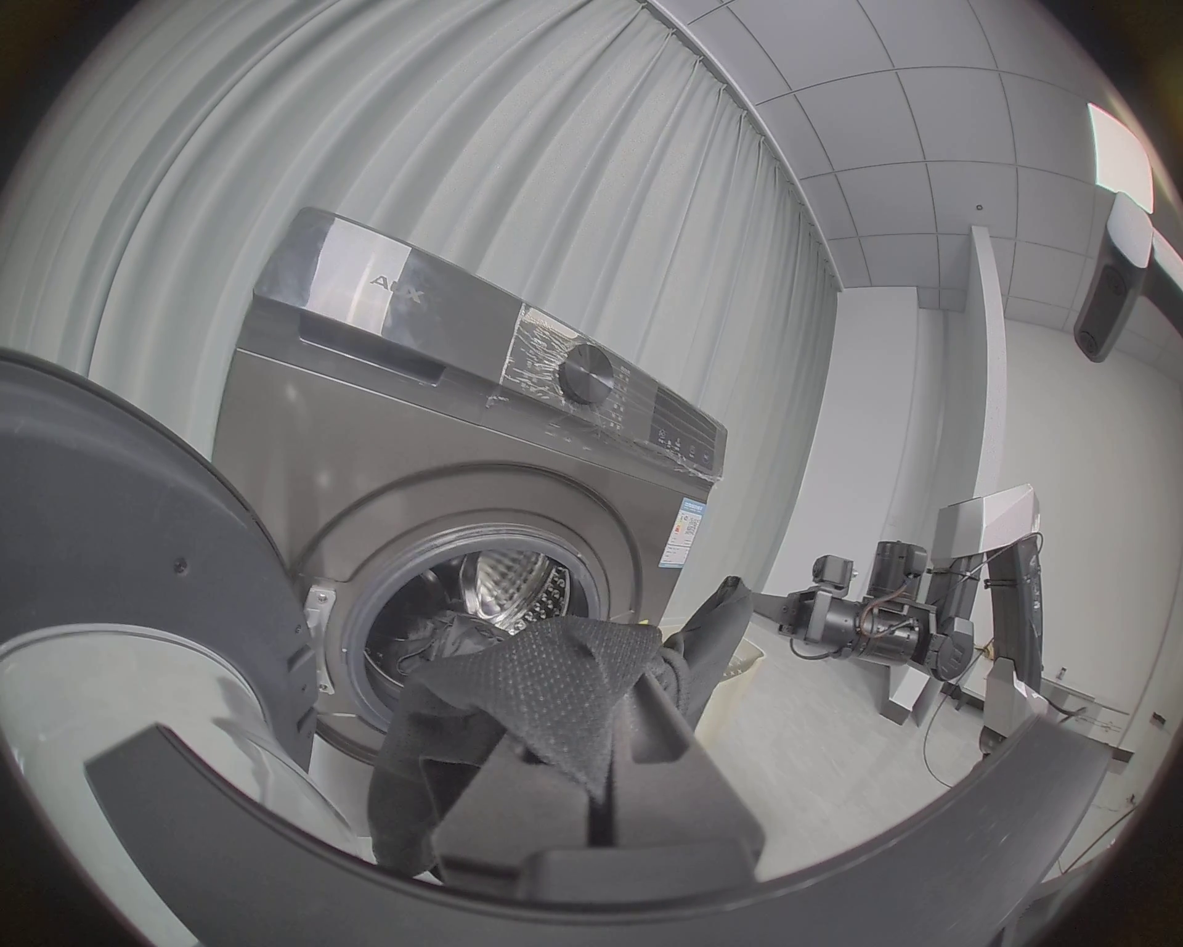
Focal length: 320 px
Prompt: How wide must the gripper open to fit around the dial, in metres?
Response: Maybe 0.059m.

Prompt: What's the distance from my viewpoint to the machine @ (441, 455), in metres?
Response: I'd estimate 0.263m.

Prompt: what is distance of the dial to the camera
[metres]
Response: About 0.307m.

